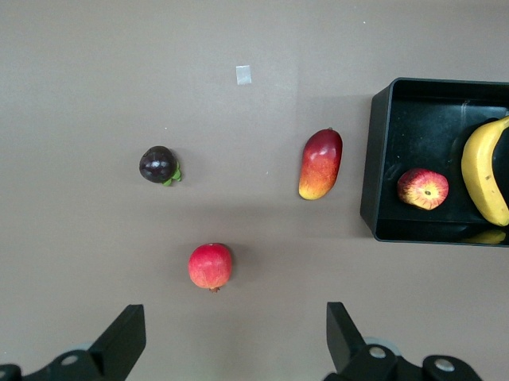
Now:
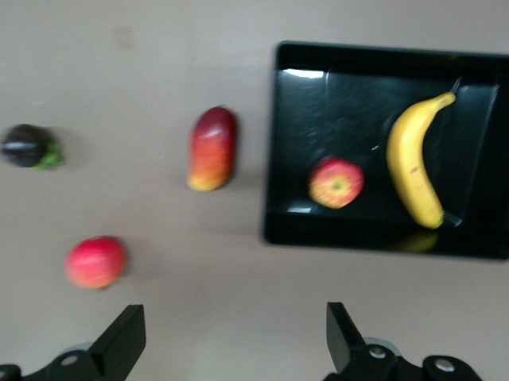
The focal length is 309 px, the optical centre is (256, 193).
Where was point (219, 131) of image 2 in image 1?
[330, 149]
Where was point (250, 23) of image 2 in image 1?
[349, 63]
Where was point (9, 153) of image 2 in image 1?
[148, 171]
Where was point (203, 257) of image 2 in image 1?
[300, 260]
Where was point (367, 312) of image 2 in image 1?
[442, 305]
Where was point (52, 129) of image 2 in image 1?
[177, 150]
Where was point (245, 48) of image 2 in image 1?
[345, 82]
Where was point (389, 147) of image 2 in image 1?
[464, 159]
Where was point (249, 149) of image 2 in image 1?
[344, 164]
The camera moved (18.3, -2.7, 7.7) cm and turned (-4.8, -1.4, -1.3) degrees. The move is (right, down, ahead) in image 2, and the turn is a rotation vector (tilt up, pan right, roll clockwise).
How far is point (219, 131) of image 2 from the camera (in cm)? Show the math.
Match in image 1: (330, 149)
Lens distortion: small
With the camera's turn undone = (330, 149) rotated by (4.8, 1.4, 1.3) degrees = (341, 124)
Shift in x = 341 − 219 = 122 px
Pixels from centre = 341 − 256 = 85 px
Depth = (focal length × move right − pixels from centre × move ahead) ÷ shift = (309 × 18.3 − 85 × 7.7) ÷ 122 = (5654.7 − 654.5) ÷ 122 = 5000.2 ÷ 122 = 41.0 cm
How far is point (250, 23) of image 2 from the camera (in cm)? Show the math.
Match in image 1: (349, 63)
Lens distortion: small
With the camera's turn undone = (349, 63) rotated by (4.8, 1.4, 1.3) degrees = (365, 33)
Shift in x = 365 − 250 = 115 px
Pixels from centre = 365 − 256 = 109 px
Depth = (focal length × move right − pixels from centre × move ahead) ÷ shift = (309 × 18.3 − 109 × 7.7) ÷ 115 = (5654.7 − 839.3) ÷ 115 = 4815.4 ÷ 115 = 41.9 cm
